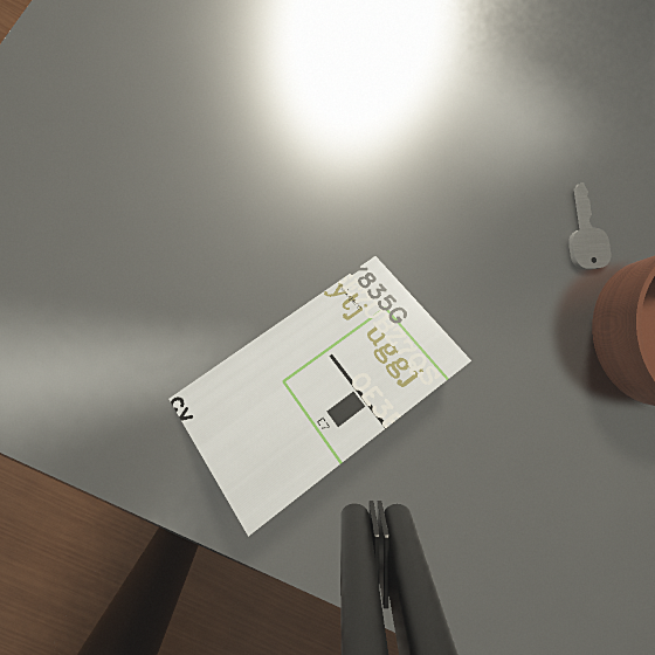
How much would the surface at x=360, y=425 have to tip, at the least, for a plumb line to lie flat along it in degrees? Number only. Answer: 70
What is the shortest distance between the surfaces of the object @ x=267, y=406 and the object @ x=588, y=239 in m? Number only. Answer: 0.109
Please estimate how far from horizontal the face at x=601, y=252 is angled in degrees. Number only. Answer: 0
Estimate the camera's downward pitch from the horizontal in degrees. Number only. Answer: 81
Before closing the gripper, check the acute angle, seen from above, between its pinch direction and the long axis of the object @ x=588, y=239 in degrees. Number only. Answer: 84
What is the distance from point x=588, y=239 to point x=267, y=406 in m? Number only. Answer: 0.231
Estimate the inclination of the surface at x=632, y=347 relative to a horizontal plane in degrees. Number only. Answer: 88
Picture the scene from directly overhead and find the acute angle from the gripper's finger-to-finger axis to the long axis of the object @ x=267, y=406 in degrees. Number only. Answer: 35
